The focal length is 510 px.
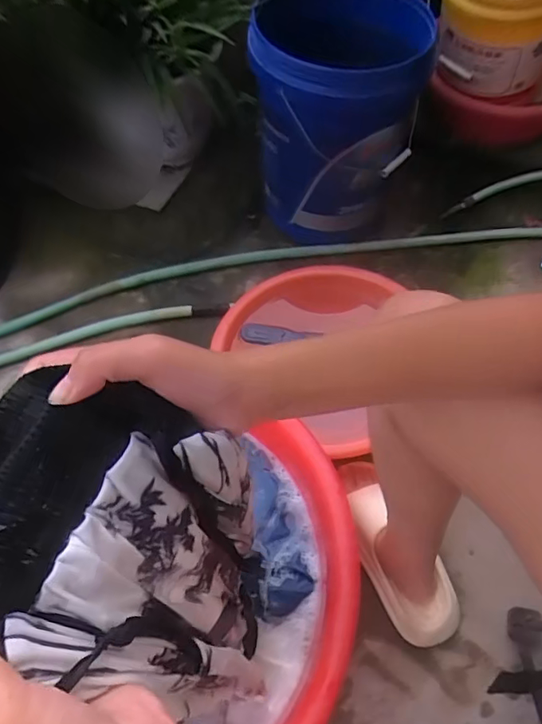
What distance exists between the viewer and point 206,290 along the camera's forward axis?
1049 millimetres

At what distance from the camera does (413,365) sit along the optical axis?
305 mm

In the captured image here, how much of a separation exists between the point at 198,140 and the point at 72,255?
35.9cm

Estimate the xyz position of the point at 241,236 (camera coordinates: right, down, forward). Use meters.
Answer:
(-0.061, -0.265, 1.115)

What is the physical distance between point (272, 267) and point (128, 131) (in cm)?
40.0

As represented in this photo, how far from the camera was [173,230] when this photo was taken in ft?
3.700

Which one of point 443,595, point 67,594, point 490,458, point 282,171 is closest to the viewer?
point 67,594

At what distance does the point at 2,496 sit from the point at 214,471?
109mm

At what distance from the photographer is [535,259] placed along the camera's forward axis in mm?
995

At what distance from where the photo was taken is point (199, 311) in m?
1.016

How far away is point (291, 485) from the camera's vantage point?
694 mm

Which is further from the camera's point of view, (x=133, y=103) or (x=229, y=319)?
(x=133, y=103)

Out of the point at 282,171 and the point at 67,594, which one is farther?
the point at 282,171

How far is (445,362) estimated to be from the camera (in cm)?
30.7

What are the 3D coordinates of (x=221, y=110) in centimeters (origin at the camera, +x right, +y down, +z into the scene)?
(-9.4, -49.7, 105.2)

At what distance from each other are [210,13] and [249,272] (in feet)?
1.580

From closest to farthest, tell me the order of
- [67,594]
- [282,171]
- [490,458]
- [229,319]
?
[67,594], [490,458], [229,319], [282,171]

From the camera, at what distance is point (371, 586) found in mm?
691

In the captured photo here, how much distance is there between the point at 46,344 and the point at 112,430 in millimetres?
822

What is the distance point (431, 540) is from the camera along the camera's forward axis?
0.545 meters

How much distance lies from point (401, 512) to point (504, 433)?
0.165 meters

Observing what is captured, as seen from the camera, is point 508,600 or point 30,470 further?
point 508,600

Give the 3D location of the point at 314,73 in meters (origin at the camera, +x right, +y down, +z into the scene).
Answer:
(0.066, -0.420, 0.765)
